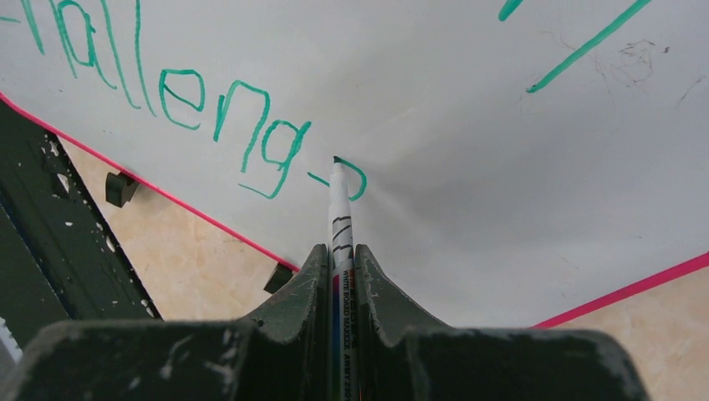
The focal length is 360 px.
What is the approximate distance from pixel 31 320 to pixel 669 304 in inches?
21.75

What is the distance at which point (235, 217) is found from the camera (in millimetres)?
264

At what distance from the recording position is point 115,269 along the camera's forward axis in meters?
0.311

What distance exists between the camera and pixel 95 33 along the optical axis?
19.0cm

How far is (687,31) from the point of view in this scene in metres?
0.102

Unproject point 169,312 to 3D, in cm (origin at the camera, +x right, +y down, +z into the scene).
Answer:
(-16.3, 9.6, 31.4)

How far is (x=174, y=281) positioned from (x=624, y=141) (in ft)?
1.068

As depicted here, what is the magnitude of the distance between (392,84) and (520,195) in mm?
73

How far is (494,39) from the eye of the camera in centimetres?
11.9

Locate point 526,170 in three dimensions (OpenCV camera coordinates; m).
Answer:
(0.070, -0.013, 0.147)

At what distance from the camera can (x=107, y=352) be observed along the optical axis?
32 millimetres

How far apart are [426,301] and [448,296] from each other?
0.018 metres

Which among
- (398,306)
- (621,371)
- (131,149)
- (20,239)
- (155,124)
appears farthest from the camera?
(20,239)

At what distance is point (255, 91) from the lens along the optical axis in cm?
17.4

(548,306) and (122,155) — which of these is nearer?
(548,306)

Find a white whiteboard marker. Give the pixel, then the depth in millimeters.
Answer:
(339,209), 150 millimeters

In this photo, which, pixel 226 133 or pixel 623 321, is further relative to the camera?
pixel 623 321

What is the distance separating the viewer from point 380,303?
8.6 centimetres
